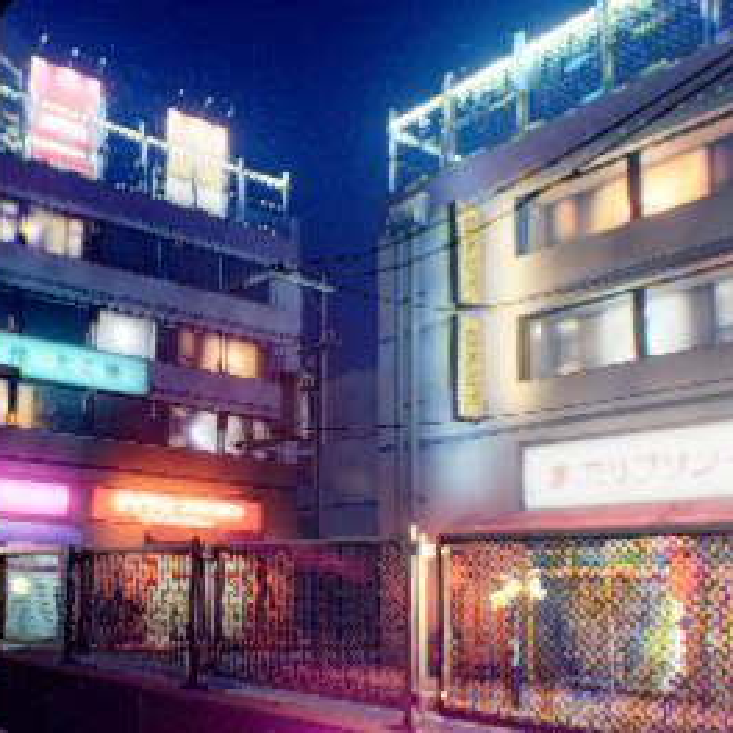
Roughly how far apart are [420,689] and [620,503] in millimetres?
14665

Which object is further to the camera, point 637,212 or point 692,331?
point 637,212

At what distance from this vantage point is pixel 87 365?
28694mm

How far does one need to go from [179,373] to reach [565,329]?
565 inches

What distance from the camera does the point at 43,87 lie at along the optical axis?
31622 mm

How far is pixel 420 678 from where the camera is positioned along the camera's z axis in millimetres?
5815

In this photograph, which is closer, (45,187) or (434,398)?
(434,398)

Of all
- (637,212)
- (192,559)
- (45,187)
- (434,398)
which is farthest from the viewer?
(45,187)

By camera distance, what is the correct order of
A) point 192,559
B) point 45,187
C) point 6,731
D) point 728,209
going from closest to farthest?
point 192,559, point 6,731, point 728,209, point 45,187

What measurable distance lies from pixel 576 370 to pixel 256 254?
1640cm

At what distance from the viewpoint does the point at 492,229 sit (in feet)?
76.0

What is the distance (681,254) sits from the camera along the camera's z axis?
19.6 metres

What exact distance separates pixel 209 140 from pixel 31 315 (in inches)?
473

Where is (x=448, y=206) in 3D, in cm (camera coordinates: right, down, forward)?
(175, -379, 2306)

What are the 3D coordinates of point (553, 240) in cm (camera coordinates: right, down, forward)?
(421, -291, 2314)

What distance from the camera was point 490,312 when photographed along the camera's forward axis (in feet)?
74.6

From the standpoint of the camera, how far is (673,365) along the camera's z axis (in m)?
19.2

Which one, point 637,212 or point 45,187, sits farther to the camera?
point 45,187

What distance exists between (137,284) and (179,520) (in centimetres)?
845

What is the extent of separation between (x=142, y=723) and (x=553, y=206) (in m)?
18.6

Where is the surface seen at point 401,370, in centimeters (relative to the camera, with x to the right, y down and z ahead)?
(73, 18, 2409)

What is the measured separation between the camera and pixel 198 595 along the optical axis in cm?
747

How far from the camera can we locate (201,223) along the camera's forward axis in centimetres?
3334
